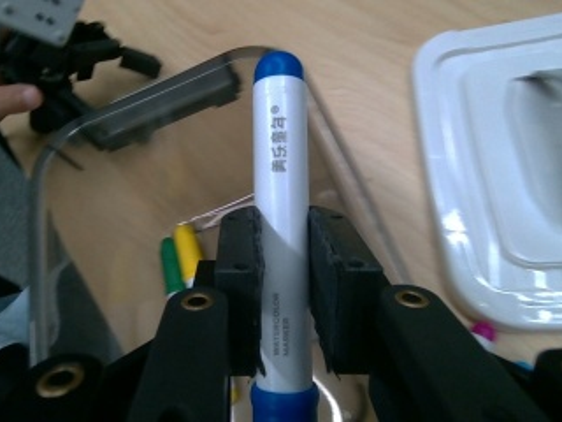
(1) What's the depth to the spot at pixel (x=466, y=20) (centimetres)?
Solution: ~34.4 cm
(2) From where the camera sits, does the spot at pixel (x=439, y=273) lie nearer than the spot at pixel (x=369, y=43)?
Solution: yes
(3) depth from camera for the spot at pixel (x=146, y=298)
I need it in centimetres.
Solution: ~30.4 cm
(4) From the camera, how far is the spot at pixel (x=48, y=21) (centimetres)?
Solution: ~28.3 cm
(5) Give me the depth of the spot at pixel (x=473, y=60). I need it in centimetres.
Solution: ~32.2 cm
